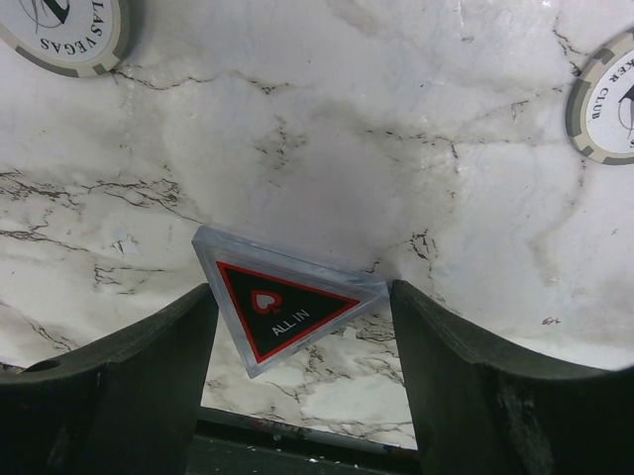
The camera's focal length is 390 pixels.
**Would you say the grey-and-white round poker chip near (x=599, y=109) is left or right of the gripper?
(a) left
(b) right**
(b) right

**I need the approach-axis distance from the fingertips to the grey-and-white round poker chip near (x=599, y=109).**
2.0 cm

